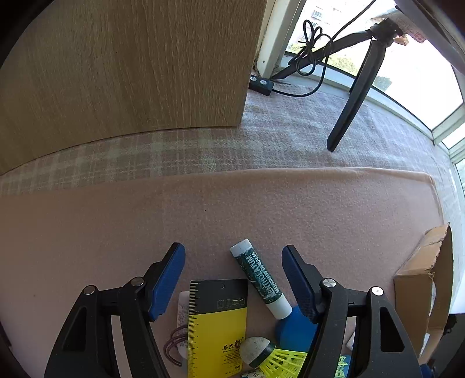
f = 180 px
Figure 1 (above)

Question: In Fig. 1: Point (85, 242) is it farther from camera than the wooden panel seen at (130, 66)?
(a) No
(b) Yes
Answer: (b) Yes

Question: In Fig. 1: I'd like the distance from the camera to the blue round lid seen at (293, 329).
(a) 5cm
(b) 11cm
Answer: (b) 11cm

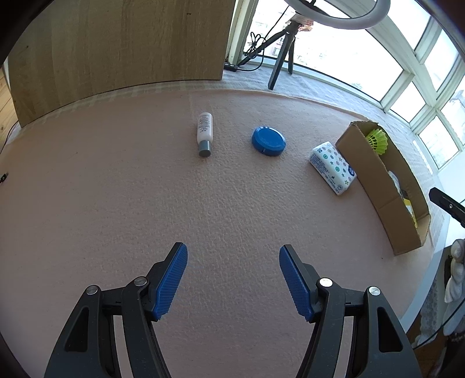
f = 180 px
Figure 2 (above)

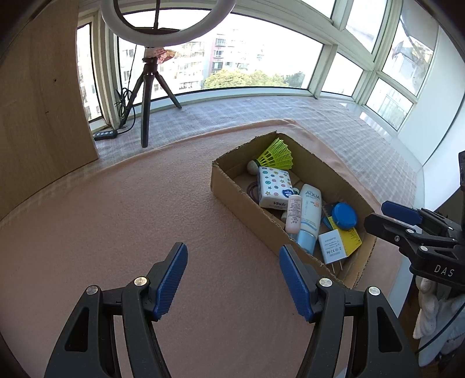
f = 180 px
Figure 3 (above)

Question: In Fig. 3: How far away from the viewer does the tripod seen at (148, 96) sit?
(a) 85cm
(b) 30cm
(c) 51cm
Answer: (b) 30cm

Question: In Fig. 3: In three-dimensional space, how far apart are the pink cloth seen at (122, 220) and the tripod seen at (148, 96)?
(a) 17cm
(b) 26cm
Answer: (b) 26cm

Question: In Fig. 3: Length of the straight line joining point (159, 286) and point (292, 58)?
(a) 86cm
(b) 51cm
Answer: (a) 86cm

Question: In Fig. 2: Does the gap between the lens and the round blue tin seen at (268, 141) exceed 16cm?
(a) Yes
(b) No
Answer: (a) Yes

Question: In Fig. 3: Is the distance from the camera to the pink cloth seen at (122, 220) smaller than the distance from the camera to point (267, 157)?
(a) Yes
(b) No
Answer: (a) Yes

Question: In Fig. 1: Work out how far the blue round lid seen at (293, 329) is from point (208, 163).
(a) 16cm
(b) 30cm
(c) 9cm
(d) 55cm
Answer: (a) 16cm

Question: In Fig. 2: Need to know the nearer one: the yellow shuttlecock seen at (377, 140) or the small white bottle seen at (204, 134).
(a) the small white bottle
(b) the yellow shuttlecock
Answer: (a) the small white bottle

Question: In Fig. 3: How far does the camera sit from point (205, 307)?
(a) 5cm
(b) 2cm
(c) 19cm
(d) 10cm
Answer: (c) 19cm

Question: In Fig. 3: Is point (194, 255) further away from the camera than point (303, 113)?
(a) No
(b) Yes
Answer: (a) No

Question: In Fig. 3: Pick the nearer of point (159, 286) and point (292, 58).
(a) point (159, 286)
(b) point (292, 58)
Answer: (a) point (159, 286)

